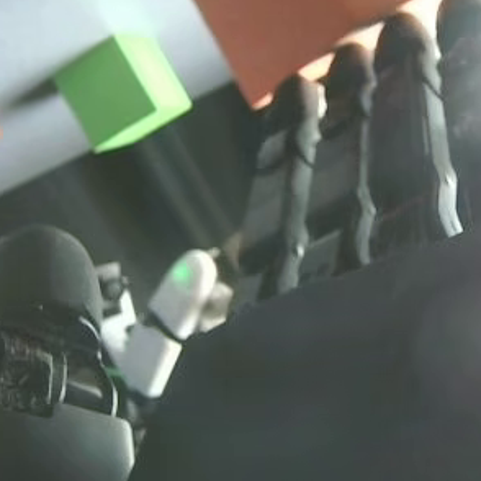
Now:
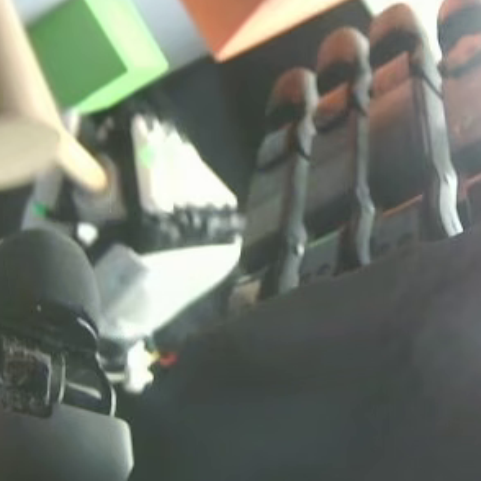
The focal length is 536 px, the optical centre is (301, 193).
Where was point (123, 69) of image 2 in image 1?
[151, 108]
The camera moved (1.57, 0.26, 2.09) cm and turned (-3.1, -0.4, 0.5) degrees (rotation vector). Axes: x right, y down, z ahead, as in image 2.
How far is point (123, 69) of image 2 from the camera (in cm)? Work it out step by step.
Match in image 1: (151, 108)
Lens distortion: small
Without the rotation = (151, 108) rotated by (3.1, 0.4, -0.5) degrees = (153, 79)
Shift in x = 153 - 123 = 30 px
Pixels from centre = 153 - 301 = -148 px
Depth = (focal length * move right - pixels from centre * move ahead) / shift = (536 * 1.57 - (-148) * 2.09) / 30 = (841.52 - (-309.32)) / 30 = 1150.84 / 30 = 38.4 cm
